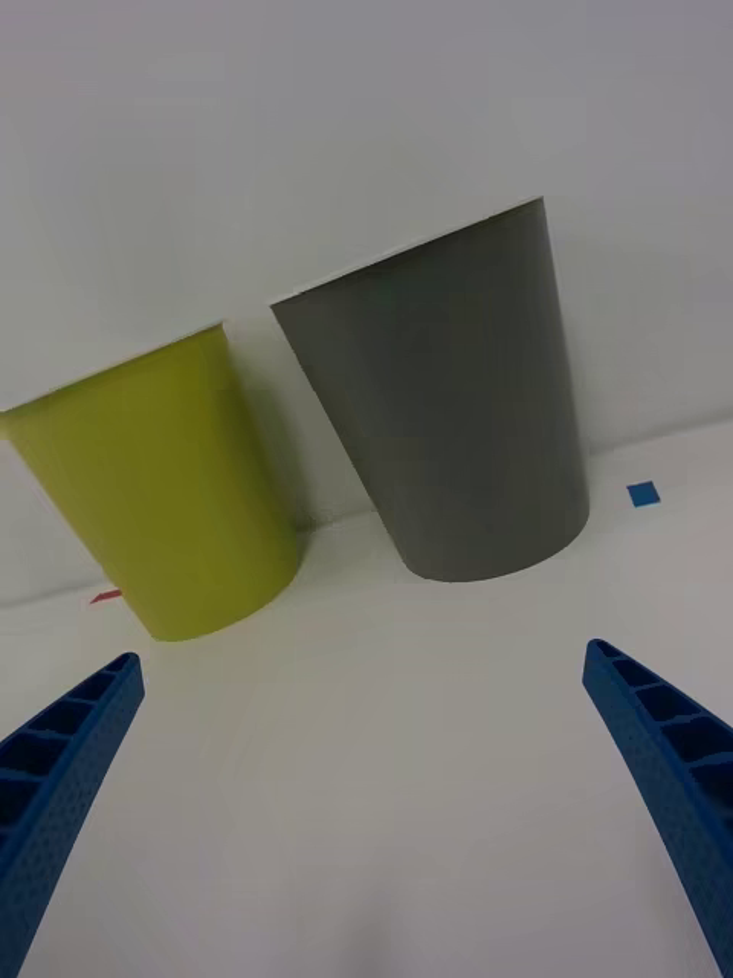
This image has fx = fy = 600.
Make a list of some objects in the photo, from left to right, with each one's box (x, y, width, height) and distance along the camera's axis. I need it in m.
- yellow-green cup: [2, 325, 296, 315]; 0.441 m
- gray cup: [272, 199, 317, 382]; 0.358 m

